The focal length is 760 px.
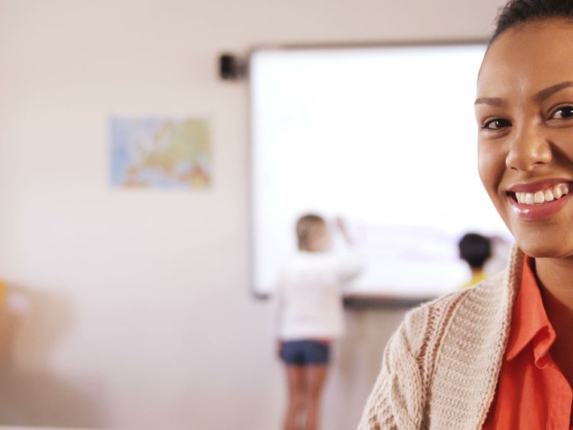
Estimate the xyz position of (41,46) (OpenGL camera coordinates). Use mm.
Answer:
(-1385, 952, -4318)

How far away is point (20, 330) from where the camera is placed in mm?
4421

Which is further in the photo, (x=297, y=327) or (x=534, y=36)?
(x=297, y=327)

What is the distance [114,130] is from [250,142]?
30.9 inches

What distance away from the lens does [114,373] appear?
4.32 metres

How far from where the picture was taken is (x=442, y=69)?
3.90m

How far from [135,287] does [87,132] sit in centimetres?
92

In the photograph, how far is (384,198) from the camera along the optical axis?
4000 mm

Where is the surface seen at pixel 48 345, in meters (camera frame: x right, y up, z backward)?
(-1.36, -0.75, -4.38)

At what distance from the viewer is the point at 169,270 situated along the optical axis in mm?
4245

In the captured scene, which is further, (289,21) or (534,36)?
(289,21)

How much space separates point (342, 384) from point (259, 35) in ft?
6.36

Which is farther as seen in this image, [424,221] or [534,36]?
[424,221]

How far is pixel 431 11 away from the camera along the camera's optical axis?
394cm

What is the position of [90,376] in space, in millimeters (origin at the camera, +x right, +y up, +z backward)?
(-1113, -921, -4344)

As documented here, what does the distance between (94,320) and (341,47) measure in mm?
2054

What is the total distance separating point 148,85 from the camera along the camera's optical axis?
13.8 feet

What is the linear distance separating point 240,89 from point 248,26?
1.13 ft

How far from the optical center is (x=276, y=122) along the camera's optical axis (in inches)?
160

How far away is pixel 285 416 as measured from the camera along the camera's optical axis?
13.4 ft

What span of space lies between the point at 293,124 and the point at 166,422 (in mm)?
1816
